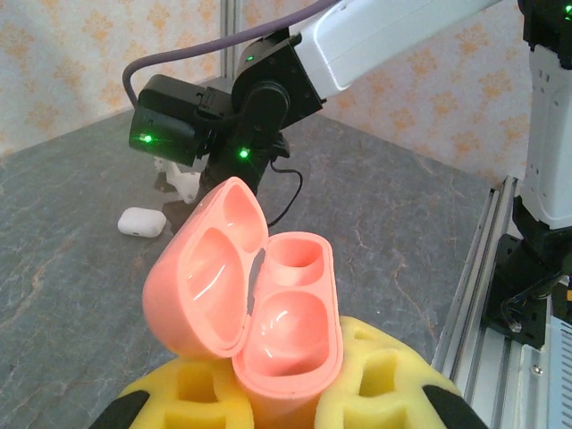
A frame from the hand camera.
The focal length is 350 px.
depth from camera for the white case located at (141,221)
Reply in plain English. Answer: That's 47.4 centimetres.
the camera and the bench located at (54,296) less than 90 centimetres apart? Answer: yes
camera to the coral case located at (269,313) distance pls
Reply in plain English. Answer: The camera is 7.9 centimetres from the coral case located at (269,313).
which one closer to camera, pixel (23,380) or pixel (373,209)? Reply in plain English. Answer: Pixel (23,380) is closer.
Which one is closer up, pixel (498,416) or pixel (152,96)? Reply in plain English. Answer: Pretty sure it's pixel (152,96).
Please report the distance between the lens and pixel (503,332). Reply in plain English. Answer: 43.0 centimetres.
Of pixel (350,366) and pixel (54,252), which has the smaller depth? Reply in plain English. Answer: Pixel (350,366) is nearer the lens.
What is the Euclidean distance between pixel (373,209) and the coral case located at (269,313)? Reply in plain English. Answer: My estimate is 53.0 centimetres.
